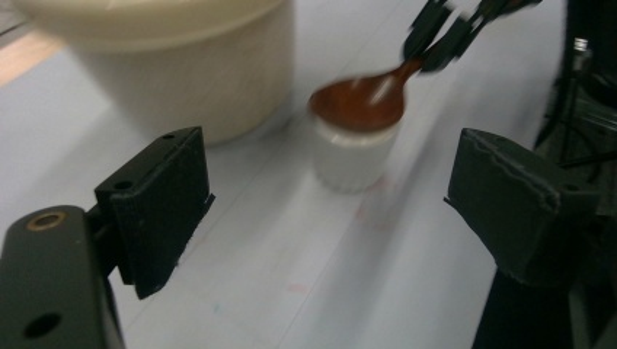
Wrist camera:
1. Which lies at the greater depth: pixel (229, 182) or pixel (54, 246)?
A) pixel (54, 246) B) pixel (229, 182)
B
2. Pixel (357, 58) — depth?
A) 355 millimetres B) 778 millimetres C) 162 millimetres
A
3. how far pixel (54, 246) from pixel (357, 58)
A) 571 millimetres B) 346 millimetres
B
